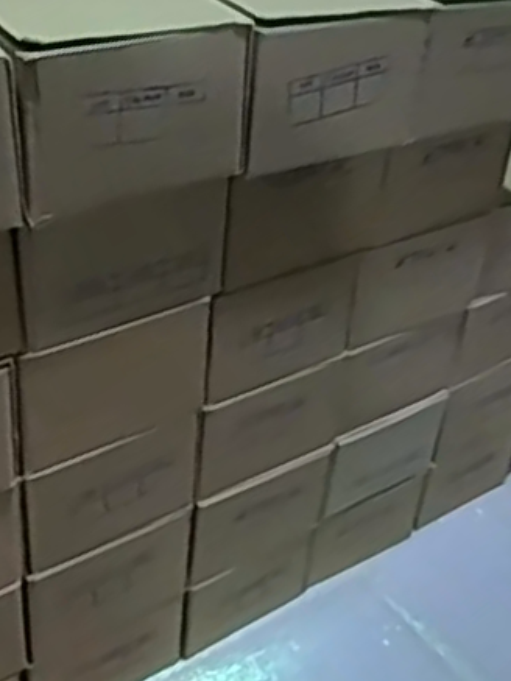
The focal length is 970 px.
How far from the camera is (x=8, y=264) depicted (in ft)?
1.823

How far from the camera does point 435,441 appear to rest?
975mm

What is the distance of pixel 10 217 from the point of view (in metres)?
0.520

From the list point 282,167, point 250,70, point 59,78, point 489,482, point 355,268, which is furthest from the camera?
point 489,482

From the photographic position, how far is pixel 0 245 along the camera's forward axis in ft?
1.792

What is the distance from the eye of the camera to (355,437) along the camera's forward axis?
0.883 meters

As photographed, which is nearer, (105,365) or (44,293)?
(44,293)

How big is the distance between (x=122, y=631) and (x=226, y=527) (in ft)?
0.387

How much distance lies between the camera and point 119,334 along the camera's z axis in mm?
636

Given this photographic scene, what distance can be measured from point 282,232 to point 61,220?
0.180m

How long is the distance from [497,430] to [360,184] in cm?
43.1

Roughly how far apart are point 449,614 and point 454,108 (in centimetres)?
50.7

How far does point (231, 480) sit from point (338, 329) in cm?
14.9

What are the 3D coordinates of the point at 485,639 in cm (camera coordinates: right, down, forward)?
(22.1, 28.7, 94.5)

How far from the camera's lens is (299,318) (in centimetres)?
73.9

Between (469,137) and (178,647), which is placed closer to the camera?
(469,137)

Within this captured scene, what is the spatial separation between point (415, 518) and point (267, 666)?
231 mm

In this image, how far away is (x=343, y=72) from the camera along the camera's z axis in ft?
1.985

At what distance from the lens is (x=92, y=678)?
827 mm

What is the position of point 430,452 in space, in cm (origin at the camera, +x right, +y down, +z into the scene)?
(17.7, 11.3, 98.3)

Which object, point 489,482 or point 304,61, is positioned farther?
point 489,482

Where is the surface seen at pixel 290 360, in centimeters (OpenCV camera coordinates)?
(2.8, 1.5, 76.0)

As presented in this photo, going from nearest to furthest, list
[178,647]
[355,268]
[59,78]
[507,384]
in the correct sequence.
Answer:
[59,78] < [355,268] < [178,647] < [507,384]
